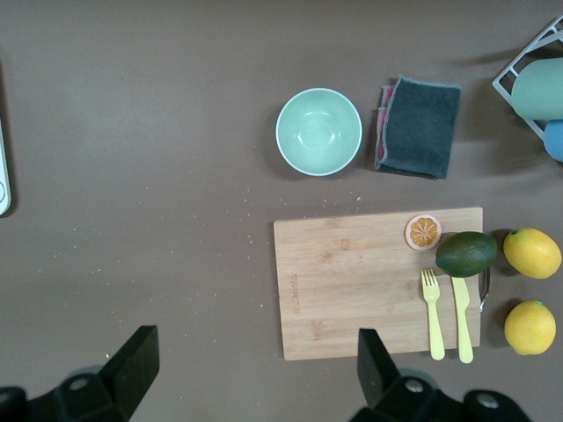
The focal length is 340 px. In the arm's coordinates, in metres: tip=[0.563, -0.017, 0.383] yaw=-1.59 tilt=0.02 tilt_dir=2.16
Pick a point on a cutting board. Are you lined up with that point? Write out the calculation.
Cutting board: pixel (348, 270)
Where the gripper would land: (277, 220)
Error right in the picture ≈ 0.113 m
Error up in the picture ≈ -0.082 m
Picture right, in the arm's axes = (cos(yaw), sin(yaw)) = (cos(-1.59), sin(-1.59)) = (-0.019, -1.000)
Picture up, in the arm's axes = (-sin(yaw), cos(yaw)) = (1.000, -0.019)
Move = error right × picture right + error up × picture up = 0.113 × (-0.019, -1.000) + (-0.082) × (1.000, -0.019) = (-0.084, -0.111) m
Target = tip + move = (0.563, -0.017) + (-0.084, -0.111) = (0.479, -0.128) m
Length of the move = √((-0.084)² + (-0.111)²) = 0.139 m
Lined up (within 0.02 m)? 0.139 ≥ 0.02, so no
